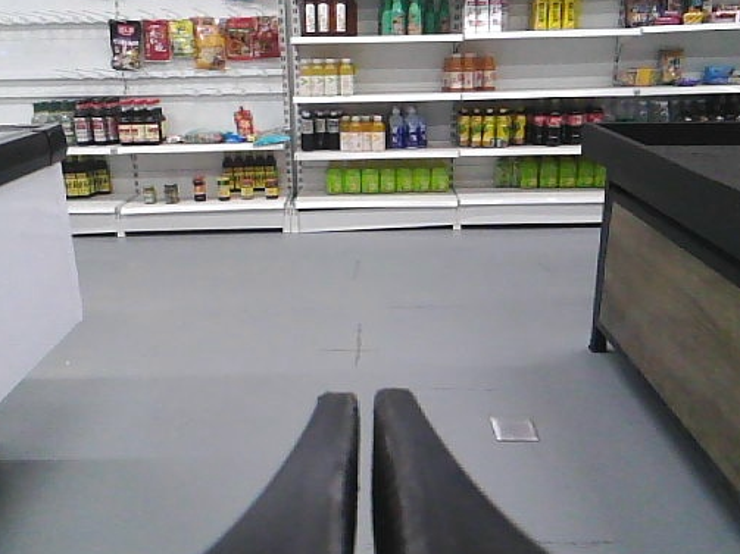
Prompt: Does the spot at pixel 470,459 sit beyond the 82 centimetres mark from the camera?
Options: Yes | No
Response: Yes

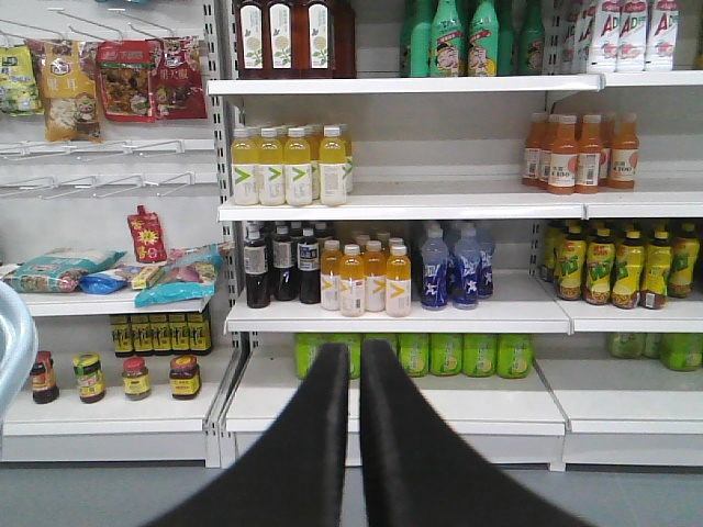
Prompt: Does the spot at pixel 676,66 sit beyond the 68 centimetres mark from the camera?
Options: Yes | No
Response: Yes

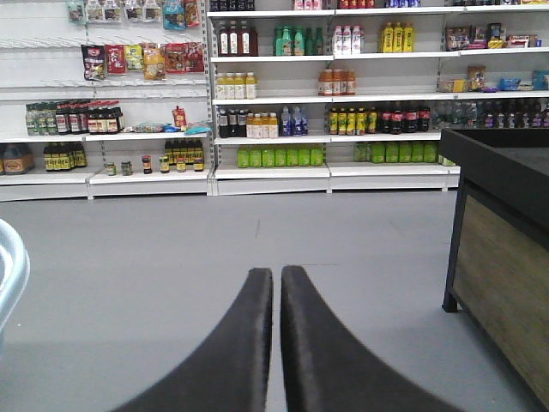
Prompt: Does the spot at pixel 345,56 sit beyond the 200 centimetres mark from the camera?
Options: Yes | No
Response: Yes

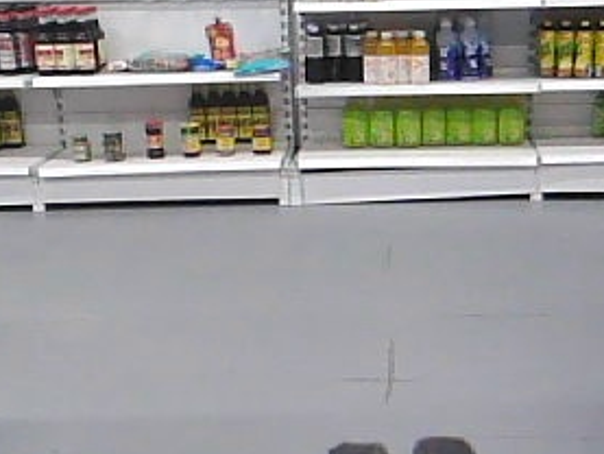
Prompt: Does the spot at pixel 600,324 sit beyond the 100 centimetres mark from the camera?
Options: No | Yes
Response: Yes

